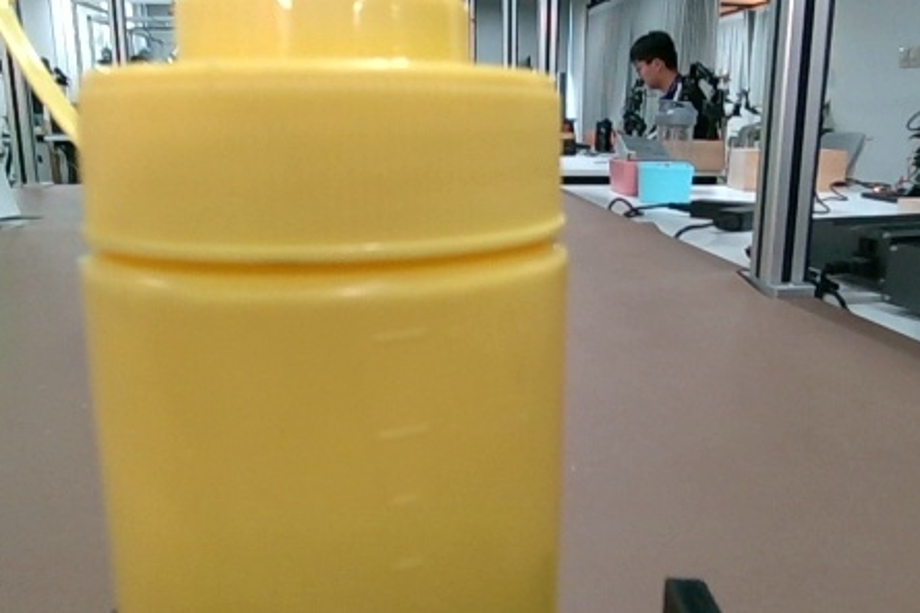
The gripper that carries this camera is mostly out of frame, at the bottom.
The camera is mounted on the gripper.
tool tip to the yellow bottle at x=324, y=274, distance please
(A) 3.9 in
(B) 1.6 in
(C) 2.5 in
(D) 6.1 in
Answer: (A)
